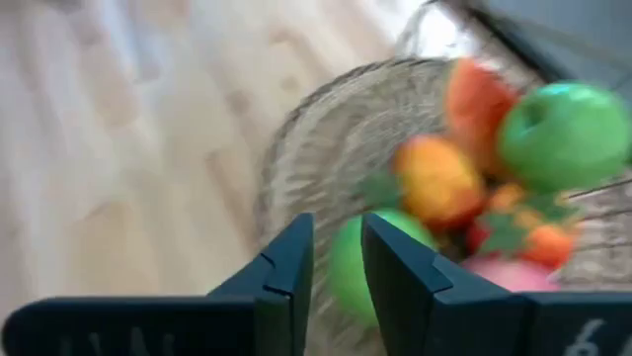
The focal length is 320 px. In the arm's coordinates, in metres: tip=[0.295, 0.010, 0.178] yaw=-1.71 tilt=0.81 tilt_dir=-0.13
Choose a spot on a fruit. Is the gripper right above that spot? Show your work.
Fruit: at (481, 98)
Where the gripper would land: (332, 286)
Offset right in the picture: about 0.131 m
Offset up in the picture: about 0.152 m
Picture right, in the arm's axes = (cos(yaw), sin(yaw)) = (cos(-1.71), sin(-1.71)) = (-0.139, -0.990)
Picture up, in the arm's axes = (-sin(yaw), cos(yaw)) = (0.990, -0.139)
Move = offset right * picture right + offset up * picture up = 0.131 * (-0.139, -0.990) + 0.152 * (0.990, -0.139) = (0.132, -0.151) m
Goal = tip + move = (0.295, 0.010) + (0.132, -0.151) = (0.427, -0.141) m
Distance to move = sqrt(0.132^2 + (-0.151)^2) = 0.201 m
Lined up (within 0.02 m)? 0.201 >= 0.02, so no
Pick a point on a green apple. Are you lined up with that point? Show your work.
Green apple: at (565, 133)
Where the gripper would land: (332, 286)
Offset right in the picture: about 0.155 m
Offset up in the picture: about 0.089 m
Picture right, in the arm's axes = (cos(yaw), sin(yaw)) = (cos(-1.71), sin(-1.71)) = (-0.139, -0.990)
Picture up, in the arm's axes = (-sin(yaw), cos(yaw)) = (0.990, -0.139)
Move = offset right * picture right + offset up * picture up = 0.155 * (-0.139, -0.990) + 0.089 * (0.990, -0.139) = (0.067, -0.166) m
Goal = tip + move = (0.295, 0.010) + (0.067, -0.166) = (0.362, -0.156) m
Distance to move = sqrt(0.067^2 + (-0.166)^2) = 0.179 m
Lined up (within 0.02 m)? 0.179 >= 0.02, so no
